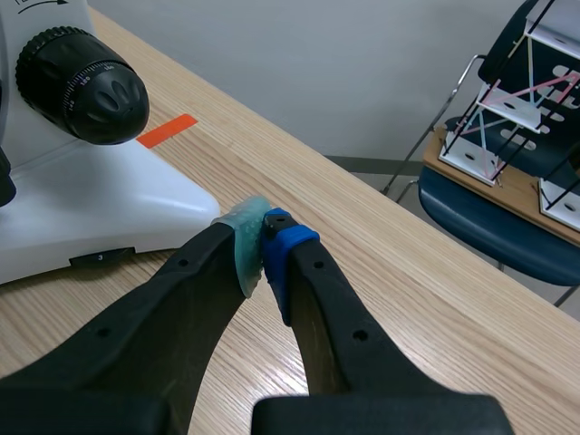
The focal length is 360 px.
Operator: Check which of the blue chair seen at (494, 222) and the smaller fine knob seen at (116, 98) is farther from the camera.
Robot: The blue chair
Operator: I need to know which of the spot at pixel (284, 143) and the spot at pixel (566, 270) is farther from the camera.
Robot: The spot at pixel (566, 270)
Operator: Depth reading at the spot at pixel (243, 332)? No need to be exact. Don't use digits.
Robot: Ten inches
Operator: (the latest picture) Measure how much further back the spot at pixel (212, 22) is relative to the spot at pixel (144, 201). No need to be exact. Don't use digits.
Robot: Twenty-six inches
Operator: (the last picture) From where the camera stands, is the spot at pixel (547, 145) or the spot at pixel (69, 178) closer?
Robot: The spot at pixel (69, 178)
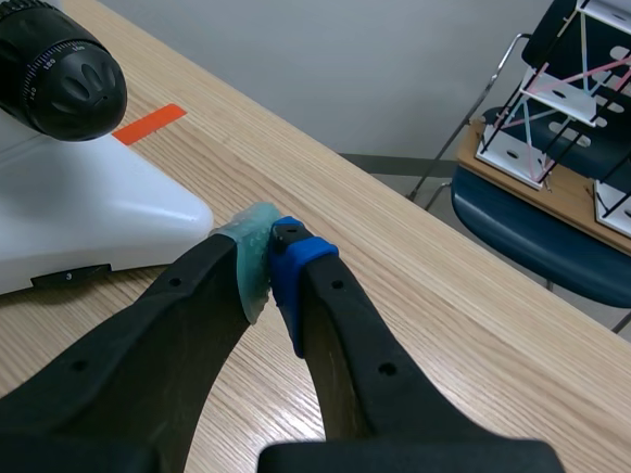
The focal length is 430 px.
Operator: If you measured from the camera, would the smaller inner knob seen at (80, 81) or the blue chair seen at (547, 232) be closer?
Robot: The smaller inner knob
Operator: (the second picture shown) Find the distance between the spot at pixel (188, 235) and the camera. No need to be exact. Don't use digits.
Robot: Eleven inches
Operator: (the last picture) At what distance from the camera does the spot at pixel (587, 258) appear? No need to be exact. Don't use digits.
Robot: Thirty-three inches
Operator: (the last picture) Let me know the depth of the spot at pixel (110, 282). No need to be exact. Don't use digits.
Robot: Eleven inches
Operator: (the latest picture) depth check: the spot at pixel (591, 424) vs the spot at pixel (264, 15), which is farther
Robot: The spot at pixel (264, 15)
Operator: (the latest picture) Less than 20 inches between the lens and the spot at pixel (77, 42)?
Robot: Yes
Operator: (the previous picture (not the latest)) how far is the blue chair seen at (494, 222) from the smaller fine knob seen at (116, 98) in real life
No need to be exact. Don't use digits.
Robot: Thirty-five inches
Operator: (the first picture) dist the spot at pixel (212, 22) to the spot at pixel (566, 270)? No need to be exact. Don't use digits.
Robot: Forty-one inches
